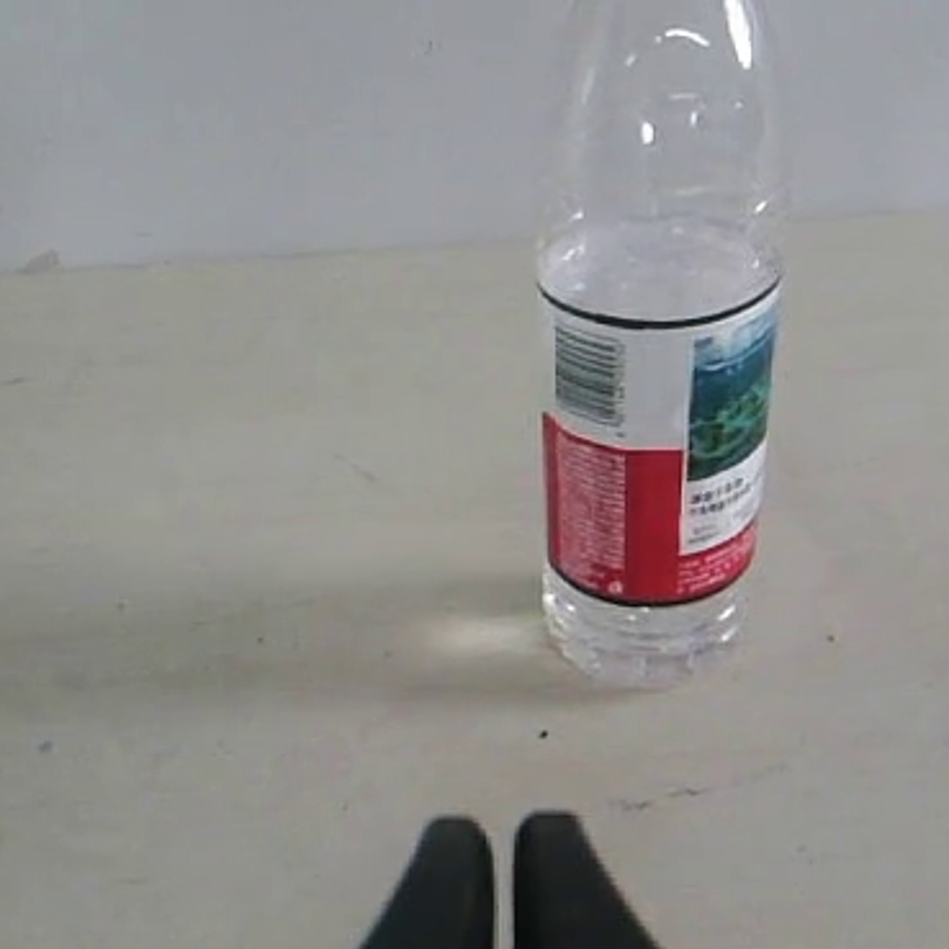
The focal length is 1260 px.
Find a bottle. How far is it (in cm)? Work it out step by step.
Position in the image: (662, 438)
Opposite edges: (554, 340), (775, 340)
Span in pixels = 775 − 554 = 221 px
Actual span ≈ 5.7 cm
Depth = focal length × actual span / span in pixels = 1260 × 5.7 / 221 = 32.5 cm
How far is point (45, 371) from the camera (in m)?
0.58
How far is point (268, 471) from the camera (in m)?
0.50
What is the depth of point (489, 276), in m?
0.64
